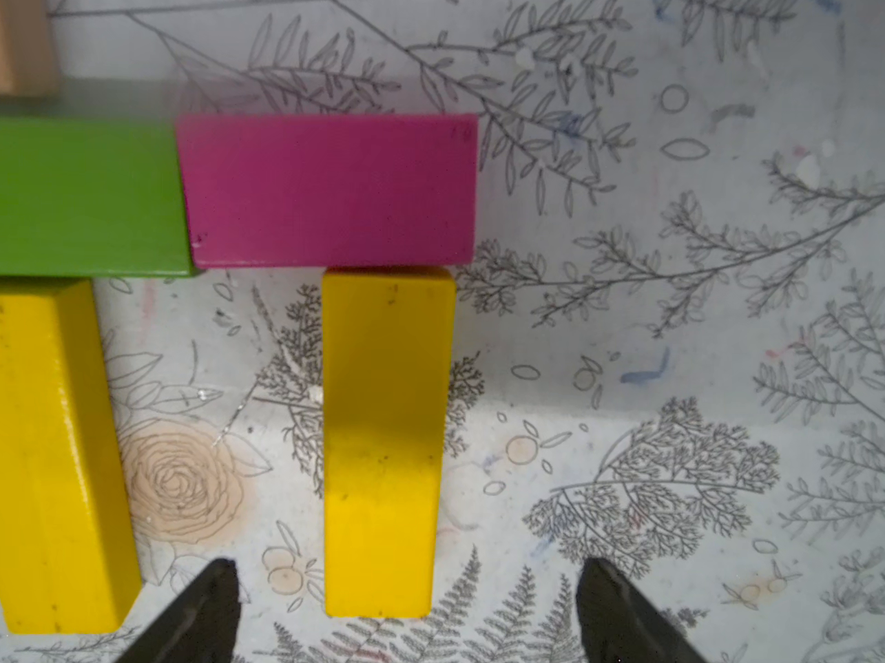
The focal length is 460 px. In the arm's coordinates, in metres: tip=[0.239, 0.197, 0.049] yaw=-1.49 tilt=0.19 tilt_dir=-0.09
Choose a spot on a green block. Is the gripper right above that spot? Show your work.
Green block: at (4, 195)
Going straight down, the gripper lands at: (409, 504)
Error right in the picture ≈ -0.083 m
Error up in the picture ≈ 0.071 m
Picture right, in the arm's axes = (cos(yaw), sin(yaw)) = (cos(-1.49), sin(-1.49)) = (0.081, -0.997)
Picture up, in the arm's axes = (-sin(yaw), cos(yaw)) = (0.997, 0.081)
Move = error right · picture right + error up · picture up = -0.083 · (0.081, -0.997) + 0.071 · (0.997, 0.081) = (0.064, 0.089) m
Target = tip + move = (0.239, 0.197) + (0.064, 0.089) = (0.303, 0.286) m
Distance to move = √(0.064² + 0.089²) = 0.110 m
Lined up (within 0.02 m)? 0.110 ≥ 0.02, so no
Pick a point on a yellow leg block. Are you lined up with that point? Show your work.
Yellow leg block: at (9, 330)
Going straight down, the gripper lands at: (409, 504)
Error right in the picture ≈ -0.090 m
Error up in the picture ≈ 0.044 m
Picture right, in the arm's axes = (cos(yaw), sin(yaw)) = (cos(-1.49), sin(-1.49)) = (0.081, -0.997)
Picture up, in the arm's axes = (-sin(yaw), cos(yaw)) = (0.997, 0.081)
Move = error right · picture right + error up · picture up = -0.090 · (0.081, -0.997) + 0.044 · (0.997, 0.081) = (0.037, 0.093) m
Target = tip + move = (0.239, 0.197) + (0.037, 0.093) = (0.276, 0.290) m
Distance to move = √(0.037² + 0.093²) = 0.100 m
Lined up (within 0.02 m)? 0.100 ≥ 0.02, so no
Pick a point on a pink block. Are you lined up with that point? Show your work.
Pink block: at (302, 189)
Going straight down, the gripper lands at: (409, 504)
Error right in the picture ≈ -0.022 m
Error up in the picture ≈ 0.072 m
Picture right, in the arm's axes = (cos(yaw), sin(yaw)) = (cos(-1.49), sin(-1.49)) = (0.081, -0.997)
Picture up, in the arm's axes = (-sin(yaw), cos(yaw)) = (0.997, 0.081)
Move = error right · picture right + error up · picture up = -0.022 · (0.081, -0.997) + 0.072 · (0.997, 0.081) = (0.070, 0.028) m
Target = tip + move = (0.239, 0.197) + (0.070, 0.028) = (0.309, 0.225) m
Distance to move = √(0.070² + 0.028²) = 0.075 m
Lined up (within 0.02 m)? 0.075 ≥ 0.02, so no
